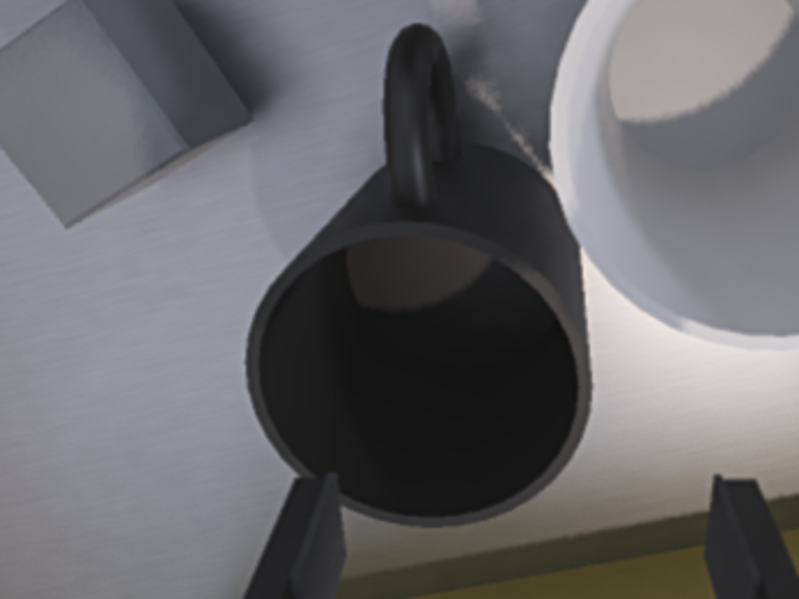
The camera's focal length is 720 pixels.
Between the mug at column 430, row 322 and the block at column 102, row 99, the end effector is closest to the mug.
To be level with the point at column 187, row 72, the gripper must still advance 10.4 centimeters.
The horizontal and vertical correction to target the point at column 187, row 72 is 9.2 centimeters left and 5.6 centimeters up.
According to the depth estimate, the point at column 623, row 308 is 23.4 centimeters from the camera.
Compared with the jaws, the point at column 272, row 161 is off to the left.
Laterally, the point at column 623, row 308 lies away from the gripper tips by 3.2 centimeters right.
